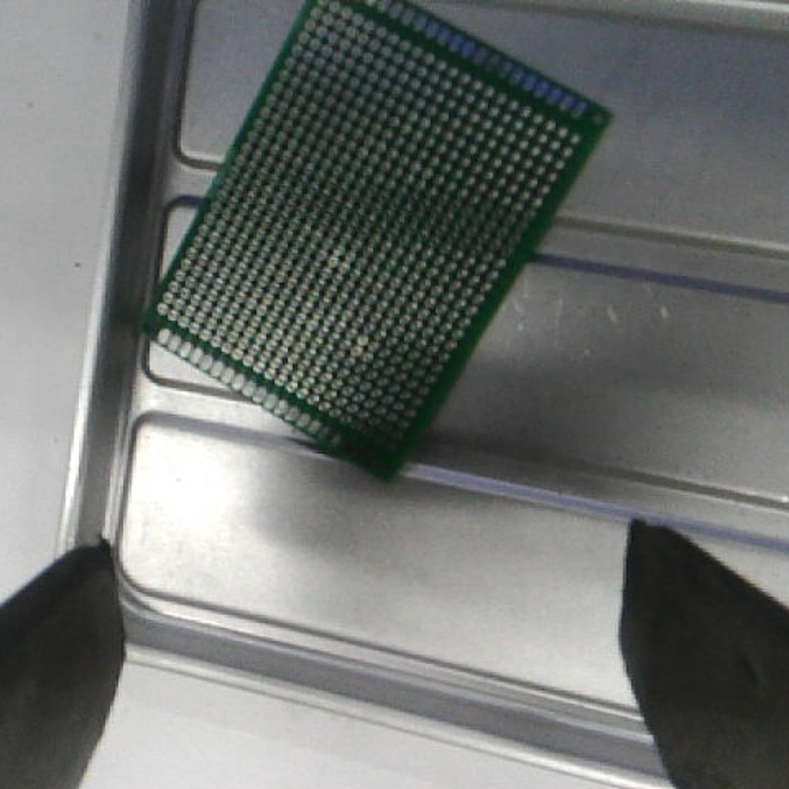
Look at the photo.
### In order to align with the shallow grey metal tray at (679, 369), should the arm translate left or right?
Right

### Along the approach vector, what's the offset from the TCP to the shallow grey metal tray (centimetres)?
~4.5 centimeters

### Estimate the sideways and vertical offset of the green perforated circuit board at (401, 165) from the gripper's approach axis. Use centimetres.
0.5 centimeters to the right; 5.4 centimeters up

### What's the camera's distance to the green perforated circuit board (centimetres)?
~15.5 centimeters

